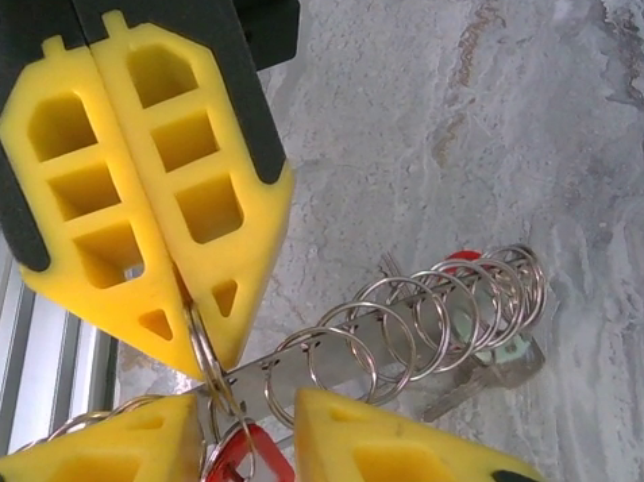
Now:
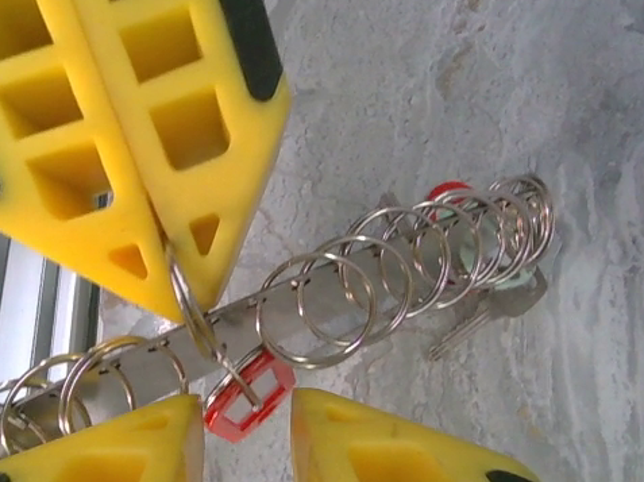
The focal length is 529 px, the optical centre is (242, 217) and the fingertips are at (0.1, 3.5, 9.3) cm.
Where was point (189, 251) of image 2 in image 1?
[212, 313]
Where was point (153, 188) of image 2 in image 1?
[179, 258]
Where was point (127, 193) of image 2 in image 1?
[156, 264]
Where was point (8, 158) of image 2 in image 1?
[58, 237]
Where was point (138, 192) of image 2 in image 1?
[166, 263]
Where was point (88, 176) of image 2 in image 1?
[123, 251]
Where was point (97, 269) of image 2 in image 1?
[129, 331]
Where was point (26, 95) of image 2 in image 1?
[73, 185]
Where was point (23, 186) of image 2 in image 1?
[70, 260]
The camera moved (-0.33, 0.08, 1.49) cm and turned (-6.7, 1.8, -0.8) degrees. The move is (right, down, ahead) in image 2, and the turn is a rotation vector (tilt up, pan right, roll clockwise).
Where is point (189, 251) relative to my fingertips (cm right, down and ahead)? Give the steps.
Same point in image 1: (212, 313)
Lens distortion: small
Without the rotation = (212, 313) rotated by (6.7, -1.8, 0.8) degrees = (195, 250)
Parallax in x = 195 - 189 = 6 px, too small to triangulate
Depth by eye ~ 8.2 cm
Right of the camera = (x - centre x) * depth / focal length = (189 - 242) * 8.2 / 529 = -0.8 cm
Down from the camera = (y - centre y) * depth / focal length = (251 - 217) * 8.2 / 529 = 0.5 cm
From the fingertips = (right, down, depth) - fingertips = (-0.8, 0.5, 8.2) - (0.1, 3.5, 9.3) = (-0.9, -3.0, -1.1) cm
Would the fingertips close on that exact spot? no
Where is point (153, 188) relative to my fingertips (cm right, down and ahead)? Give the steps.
Same point in image 1: (179, 258)
Lens distortion: small
Without the rotation = (179, 258) rotated by (6.7, -1.8, 0.8) degrees = (162, 195)
Parallax in x = 162 - 153 = 9 px, too small to triangulate
Depth by eye ~ 7.9 cm
Right of the camera = (x - centre x) * depth / focal length = (153 - 242) * 7.9 / 529 = -1.3 cm
Down from the camera = (y - centre y) * depth / focal length = (188 - 217) * 7.9 / 529 = -0.4 cm
From the fingertips = (right, down, depth) - fingertips = (-1.3, -0.4, 7.9) - (0.1, 3.5, 9.3) = (-1.4, -3.9, -1.4) cm
Would the fingertips close on that exact spot? no
